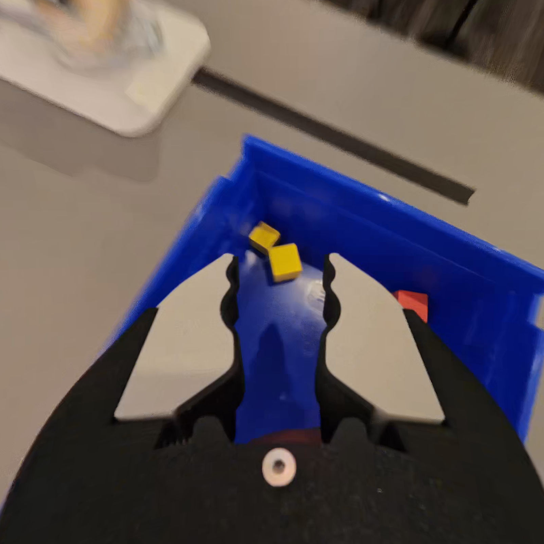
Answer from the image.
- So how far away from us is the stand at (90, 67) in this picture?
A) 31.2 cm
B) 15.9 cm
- A)
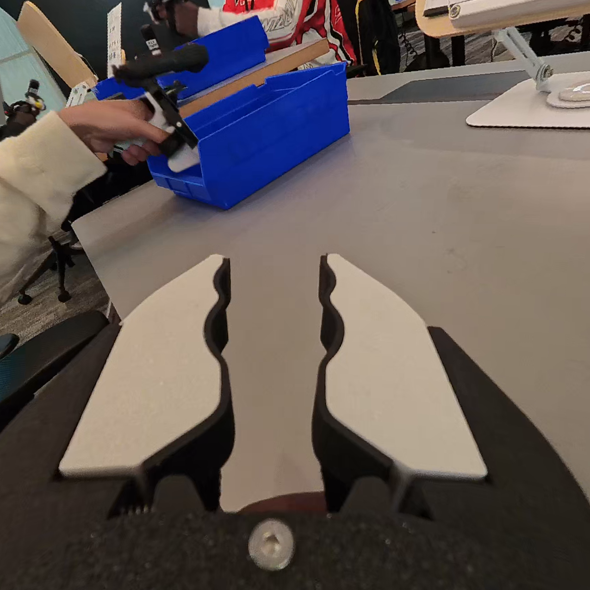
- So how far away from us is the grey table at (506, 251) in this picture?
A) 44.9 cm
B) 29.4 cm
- B)
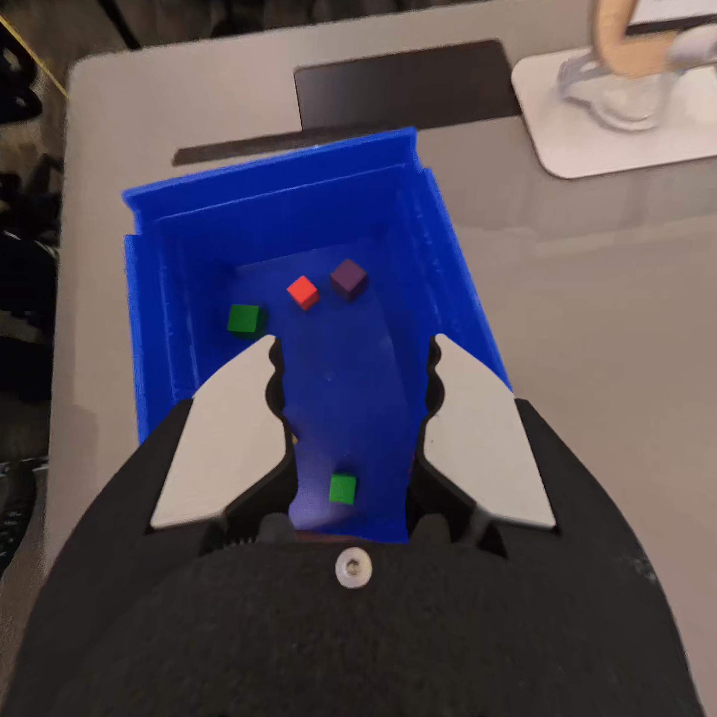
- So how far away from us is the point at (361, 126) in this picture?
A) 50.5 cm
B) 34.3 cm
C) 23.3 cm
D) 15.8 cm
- B)
